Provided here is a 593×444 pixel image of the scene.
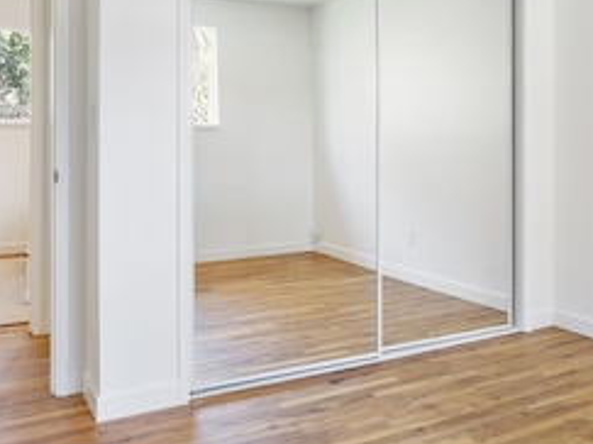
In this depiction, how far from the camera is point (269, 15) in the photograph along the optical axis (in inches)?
139

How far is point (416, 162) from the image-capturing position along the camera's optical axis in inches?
153

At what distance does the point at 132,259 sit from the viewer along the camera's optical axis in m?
3.12

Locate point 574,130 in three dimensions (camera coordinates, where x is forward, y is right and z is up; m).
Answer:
(3.84, 1.58, 0.51)

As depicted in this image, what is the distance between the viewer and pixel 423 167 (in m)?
3.90

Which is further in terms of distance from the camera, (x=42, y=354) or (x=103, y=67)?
(x=42, y=354)

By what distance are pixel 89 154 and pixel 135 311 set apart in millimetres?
693

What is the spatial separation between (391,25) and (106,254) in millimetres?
1752

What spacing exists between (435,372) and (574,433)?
0.88m

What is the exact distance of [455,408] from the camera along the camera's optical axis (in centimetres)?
300

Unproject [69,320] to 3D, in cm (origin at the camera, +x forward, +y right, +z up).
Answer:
(343, -95, -41)

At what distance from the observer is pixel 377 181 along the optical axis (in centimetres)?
374

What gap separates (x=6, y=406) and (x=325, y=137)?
1812 mm

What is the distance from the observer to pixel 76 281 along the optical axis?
3406mm

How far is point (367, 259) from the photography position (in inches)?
150

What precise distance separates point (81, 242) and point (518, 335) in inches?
91.3

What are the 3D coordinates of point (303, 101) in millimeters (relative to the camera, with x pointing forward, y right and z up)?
(3657, 51, 620)

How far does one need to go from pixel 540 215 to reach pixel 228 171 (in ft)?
5.93

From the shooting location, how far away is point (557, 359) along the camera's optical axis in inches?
139

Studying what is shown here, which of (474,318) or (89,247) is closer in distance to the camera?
(89,247)

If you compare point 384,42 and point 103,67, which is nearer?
point 103,67
